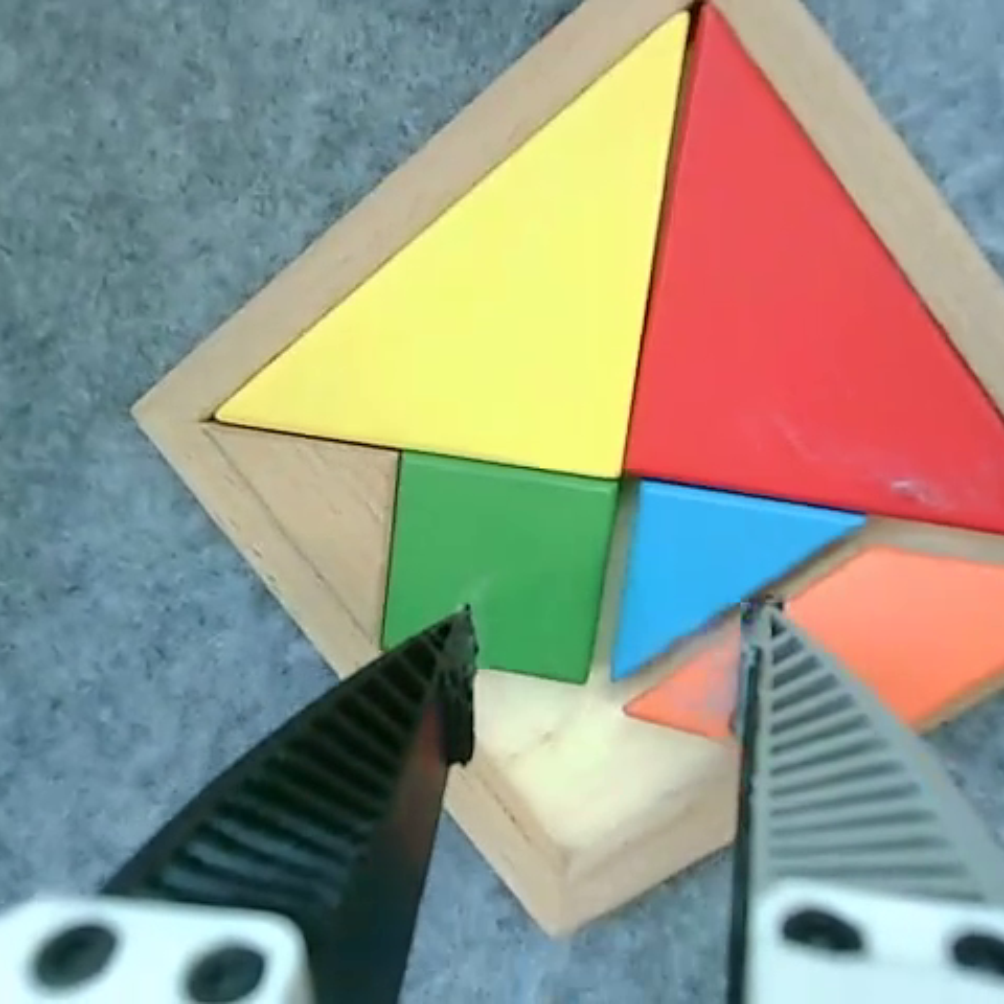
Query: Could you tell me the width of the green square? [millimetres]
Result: About 35 mm.
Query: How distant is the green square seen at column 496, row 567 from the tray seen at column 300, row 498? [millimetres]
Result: About 35 mm.
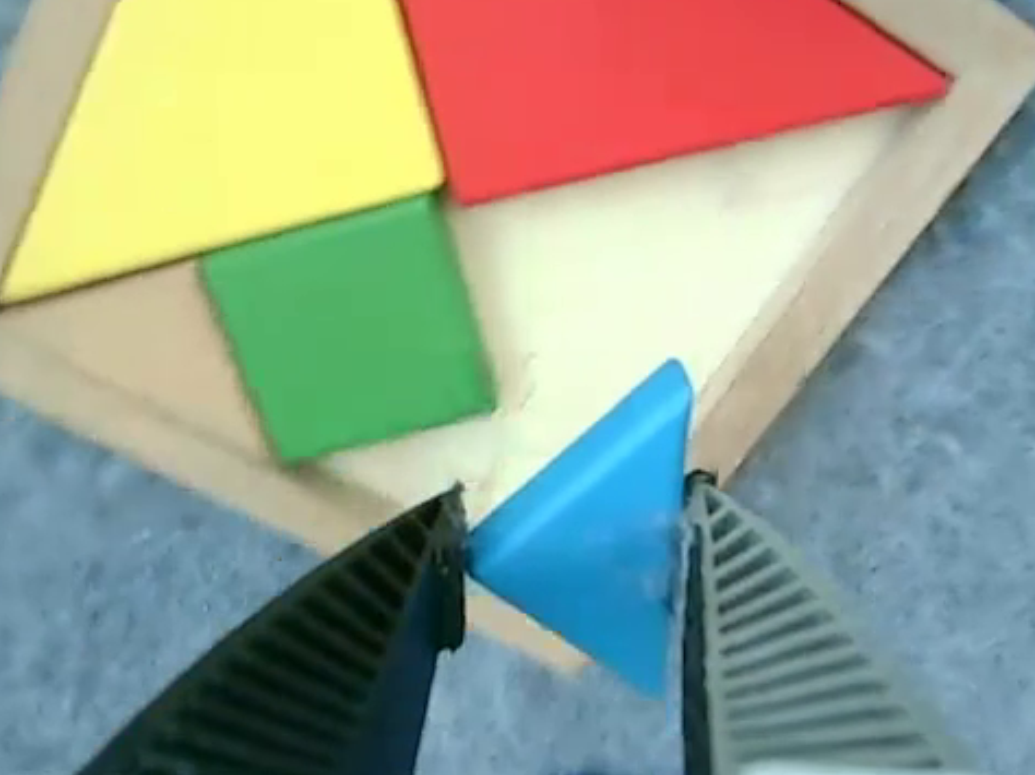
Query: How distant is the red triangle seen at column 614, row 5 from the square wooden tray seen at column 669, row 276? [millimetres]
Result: About 40 mm.
